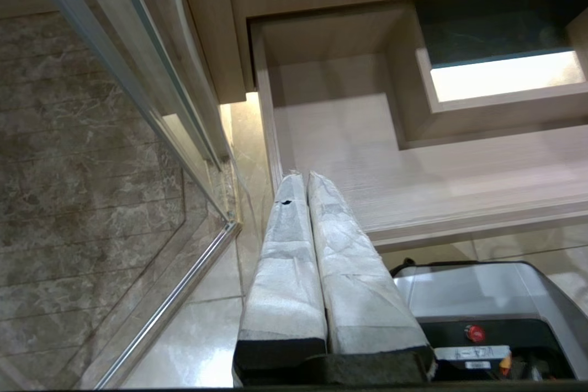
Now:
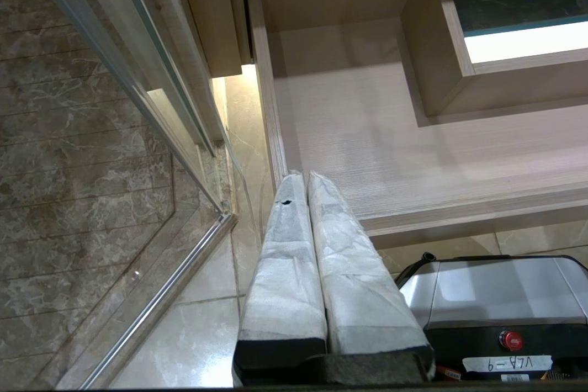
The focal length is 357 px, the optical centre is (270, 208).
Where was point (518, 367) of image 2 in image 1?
[480, 356]
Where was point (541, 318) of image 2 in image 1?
[501, 314]
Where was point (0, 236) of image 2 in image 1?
[29, 242]
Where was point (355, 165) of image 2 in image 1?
[344, 184]
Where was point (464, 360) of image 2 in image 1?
[435, 349]
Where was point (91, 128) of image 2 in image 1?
[109, 145]
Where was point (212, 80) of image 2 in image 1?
[220, 107]
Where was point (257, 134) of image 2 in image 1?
[258, 150]
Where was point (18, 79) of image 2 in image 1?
[42, 99]
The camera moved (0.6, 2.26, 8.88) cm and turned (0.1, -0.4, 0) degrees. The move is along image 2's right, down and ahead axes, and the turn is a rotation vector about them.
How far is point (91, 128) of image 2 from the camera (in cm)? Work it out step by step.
Same point in image 1: (109, 145)
Lens distortion: small
With the camera's turn undone = (109, 145) rotated by (-0.1, 0.4, 0) degrees = (112, 146)
Parallax in x = 112 - 91 = 21 px
Pixels from centre = 112 - 270 = -158 px
Depth = (focal length * move right - pixels from centre * move ahead) / parallax = (357 * 0.6 - (-158) * 8.88) / 21 = (214.2 - (-1403.04)) / 21 = 1617.24 / 21 = 77.0 cm
